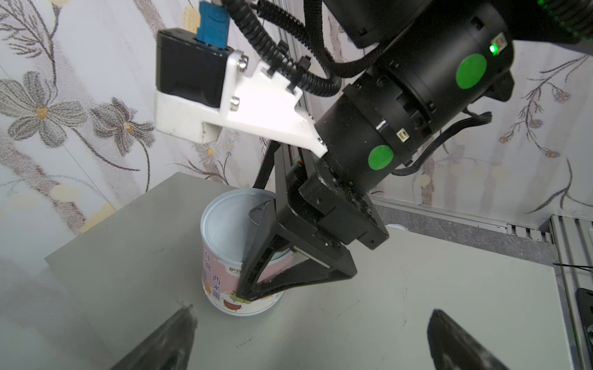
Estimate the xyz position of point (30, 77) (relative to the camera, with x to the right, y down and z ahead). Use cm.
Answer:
(-39.2, -14.8, 37.1)

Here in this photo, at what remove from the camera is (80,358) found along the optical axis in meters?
0.467

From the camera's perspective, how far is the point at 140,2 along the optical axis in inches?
18.03

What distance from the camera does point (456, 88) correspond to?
112mm

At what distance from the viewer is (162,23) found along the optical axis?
0.492 meters

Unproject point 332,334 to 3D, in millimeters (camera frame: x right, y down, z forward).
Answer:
(27, 103, 172)

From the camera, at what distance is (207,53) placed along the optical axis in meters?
0.109

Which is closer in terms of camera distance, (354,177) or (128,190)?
(354,177)

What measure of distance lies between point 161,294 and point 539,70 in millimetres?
760

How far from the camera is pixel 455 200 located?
0.719m

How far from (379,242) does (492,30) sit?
11.1 cm

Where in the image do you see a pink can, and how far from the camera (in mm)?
[220, 262], 165 mm

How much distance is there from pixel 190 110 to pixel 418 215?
0.727 m

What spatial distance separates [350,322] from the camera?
176 millimetres

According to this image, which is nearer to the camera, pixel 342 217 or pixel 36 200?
pixel 342 217

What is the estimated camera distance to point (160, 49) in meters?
0.108

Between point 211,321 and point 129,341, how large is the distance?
73 millimetres
